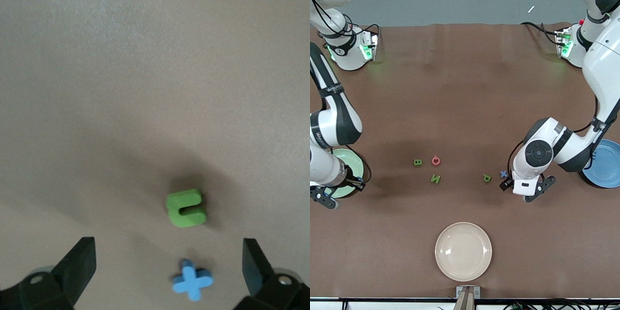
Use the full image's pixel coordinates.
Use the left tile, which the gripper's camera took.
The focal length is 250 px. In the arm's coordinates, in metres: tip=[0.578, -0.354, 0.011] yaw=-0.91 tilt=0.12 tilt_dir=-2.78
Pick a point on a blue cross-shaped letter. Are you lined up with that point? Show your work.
Blue cross-shaped letter: pixel (192, 281)
Spot straight below the gripper: (171, 238)
Offset right in the image ≈ 0.015 m
Offset up in the image ≈ -0.031 m
Image right, in the arm's axes = (cos(yaw), sin(yaw)) = (cos(-0.91), sin(-0.91)) = (0.614, -0.790)
Image up, in the arm's axes = (-sin(yaw), cos(yaw)) = (0.790, 0.614)
Move = offset right × image right + offset up × image up = 0.015 × (0.614, -0.790) + (-0.031) × (0.790, 0.614) = (-0.015, -0.031) m
Target = tip + move = (0.578, -0.354) + (-0.015, -0.031) = (0.563, -0.385) m
Length of the move = √((-0.015)² + (-0.031)²) = 0.034 m
Lined up (within 0.02 m)? 0.034 ≥ 0.02, so no
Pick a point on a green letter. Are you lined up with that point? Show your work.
Green letter: pixel (176, 211)
Spot straight below the gripper: (171, 238)
Offset right in the image ≈ 0.005 m
Offset up in the image ≈ 0.024 m
Image right, in the arm's axes = (cos(yaw), sin(yaw)) = (cos(-0.91), sin(-0.91)) = (0.614, -0.790)
Image up, in the arm's axes = (-sin(yaw), cos(yaw)) = (0.790, 0.614)
Move = offset right × image right + offset up × image up = 0.005 × (0.614, -0.790) + 0.024 × (0.790, 0.614) = (0.022, 0.011) m
Target = tip + move = (0.578, -0.354) + (0.022, 0.011) = (0.600, -0.343) m
Length of the move = √(0.022² + 0.011²) = 0.025 m
Lined up (within 0.02 m)? 0.025 ≥ 0.02, so no
